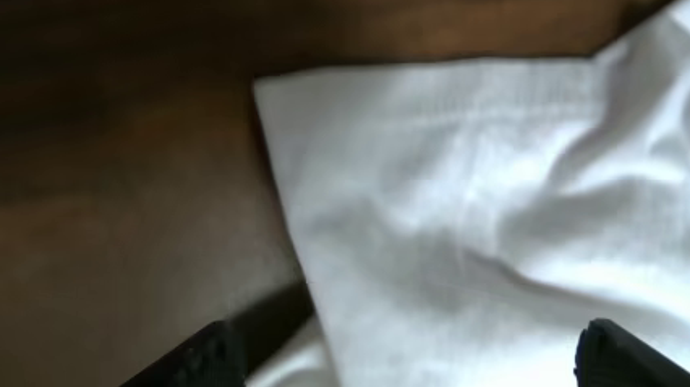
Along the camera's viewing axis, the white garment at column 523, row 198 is 18.2cm out.
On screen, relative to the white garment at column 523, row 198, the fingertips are lower.
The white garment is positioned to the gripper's right.
